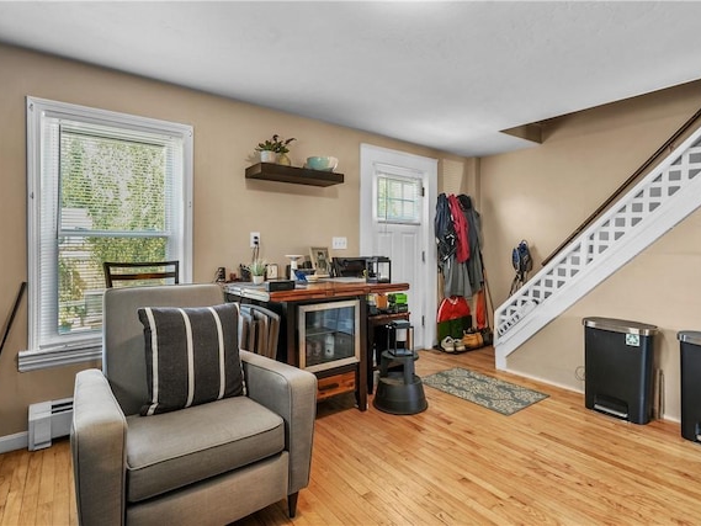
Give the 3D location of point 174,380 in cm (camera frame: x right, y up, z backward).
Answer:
(-78, -52, -180)

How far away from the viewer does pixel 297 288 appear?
2670 mm

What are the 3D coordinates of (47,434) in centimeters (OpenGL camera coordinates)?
(-181, -102, -243)

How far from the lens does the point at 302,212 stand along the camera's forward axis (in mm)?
3615

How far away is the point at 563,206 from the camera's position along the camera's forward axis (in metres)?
4.27

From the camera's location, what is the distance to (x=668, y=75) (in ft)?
8.95

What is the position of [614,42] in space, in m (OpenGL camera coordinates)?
(1.53, 1.28, -2.30)

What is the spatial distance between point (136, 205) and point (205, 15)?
138cm

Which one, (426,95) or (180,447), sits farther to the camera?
(426,95)

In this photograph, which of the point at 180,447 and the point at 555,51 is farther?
the point at 555,51

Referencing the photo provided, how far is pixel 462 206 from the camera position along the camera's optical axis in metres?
4.87

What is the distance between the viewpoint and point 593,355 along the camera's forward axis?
297 centimetres

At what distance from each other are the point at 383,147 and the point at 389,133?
0.16 meters

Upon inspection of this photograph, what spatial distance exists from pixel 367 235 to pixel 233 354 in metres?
2.39

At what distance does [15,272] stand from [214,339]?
1465 mm

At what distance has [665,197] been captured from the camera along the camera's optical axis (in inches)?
114

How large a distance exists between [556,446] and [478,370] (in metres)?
1.51

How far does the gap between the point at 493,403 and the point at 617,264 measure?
4.84 ft

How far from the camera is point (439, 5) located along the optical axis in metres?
1.95

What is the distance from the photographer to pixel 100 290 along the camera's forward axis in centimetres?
271

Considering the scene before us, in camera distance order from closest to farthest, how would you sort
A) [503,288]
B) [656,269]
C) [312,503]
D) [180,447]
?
[180,447]
[312,503]
[656,269]
[503,288]

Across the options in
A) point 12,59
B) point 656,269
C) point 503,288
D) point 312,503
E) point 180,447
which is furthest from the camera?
point 503,288

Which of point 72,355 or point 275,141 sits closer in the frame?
point 72,355
